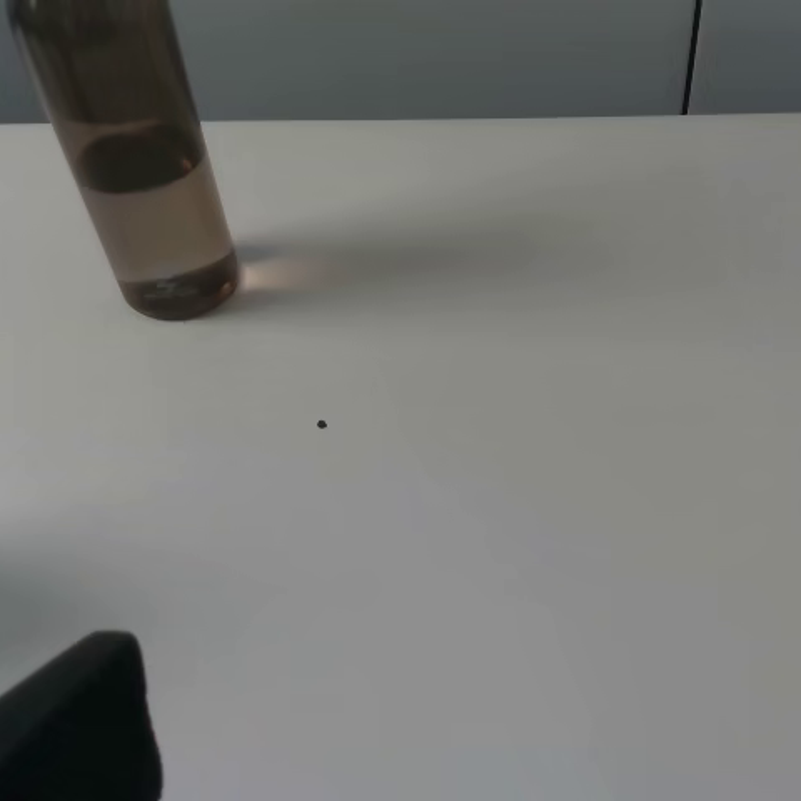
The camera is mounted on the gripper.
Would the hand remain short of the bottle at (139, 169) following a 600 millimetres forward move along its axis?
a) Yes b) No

b) No

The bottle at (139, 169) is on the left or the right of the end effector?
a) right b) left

b) left

